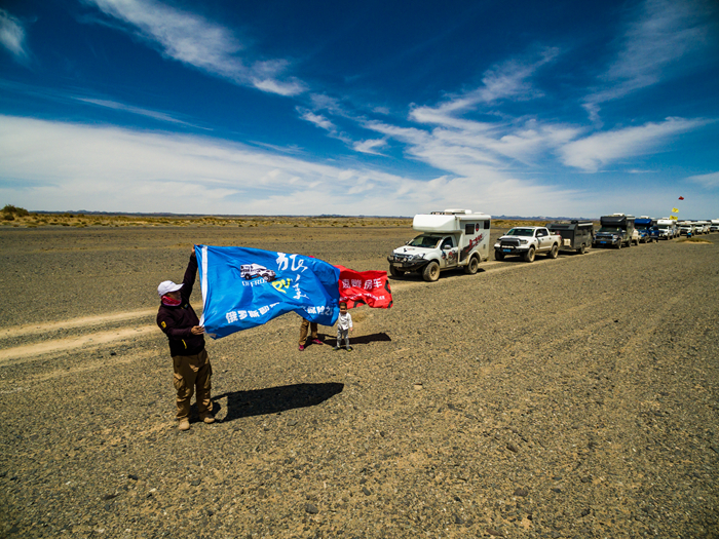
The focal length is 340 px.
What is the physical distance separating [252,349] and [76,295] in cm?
904

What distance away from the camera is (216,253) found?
17.5ft

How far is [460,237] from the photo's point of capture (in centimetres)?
1731

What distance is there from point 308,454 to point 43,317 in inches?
395

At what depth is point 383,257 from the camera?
25.6 meters

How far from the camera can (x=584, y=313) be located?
10531 millimetres

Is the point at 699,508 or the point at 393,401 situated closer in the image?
the point at 699,508

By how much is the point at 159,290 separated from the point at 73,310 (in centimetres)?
873

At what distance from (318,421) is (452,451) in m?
1.95

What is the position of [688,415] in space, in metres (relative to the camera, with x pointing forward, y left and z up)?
(5.18, -5.08, -2.25)

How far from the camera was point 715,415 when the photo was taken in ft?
17.0

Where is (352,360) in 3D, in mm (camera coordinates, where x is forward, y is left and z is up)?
(7230, 144, -1971)

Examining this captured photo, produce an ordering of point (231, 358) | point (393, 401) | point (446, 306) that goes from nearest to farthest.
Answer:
point (393, 401) → point (231, 358) → point (446, 306)

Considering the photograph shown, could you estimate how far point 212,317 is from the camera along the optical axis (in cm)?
470

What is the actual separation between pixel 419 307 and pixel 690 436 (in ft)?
23.7

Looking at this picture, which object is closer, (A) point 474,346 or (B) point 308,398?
(B) point 308,398

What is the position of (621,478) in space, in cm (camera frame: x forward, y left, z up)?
(393, -308, -246)

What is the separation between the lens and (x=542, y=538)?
322 centimetres

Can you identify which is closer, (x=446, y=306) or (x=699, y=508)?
(x=699, y=508)

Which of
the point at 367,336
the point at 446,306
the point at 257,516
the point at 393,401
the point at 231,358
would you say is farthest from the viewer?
the point at 446,306

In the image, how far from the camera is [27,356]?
7.18 meters

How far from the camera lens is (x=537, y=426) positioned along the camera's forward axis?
16.0 feet

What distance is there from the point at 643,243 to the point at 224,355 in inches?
1933
